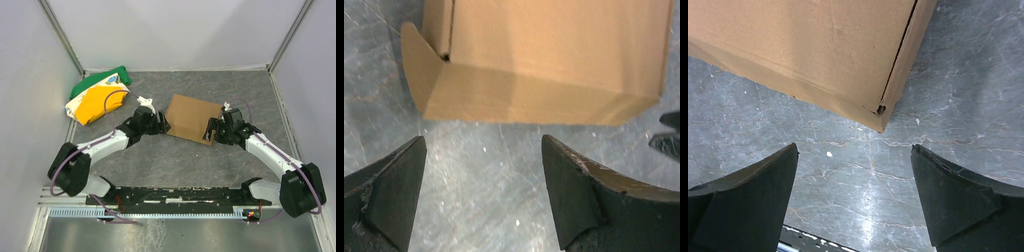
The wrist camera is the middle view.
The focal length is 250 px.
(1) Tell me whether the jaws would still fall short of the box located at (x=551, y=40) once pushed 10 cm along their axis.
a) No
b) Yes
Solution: a
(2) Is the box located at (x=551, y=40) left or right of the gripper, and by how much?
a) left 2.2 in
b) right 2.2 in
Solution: b
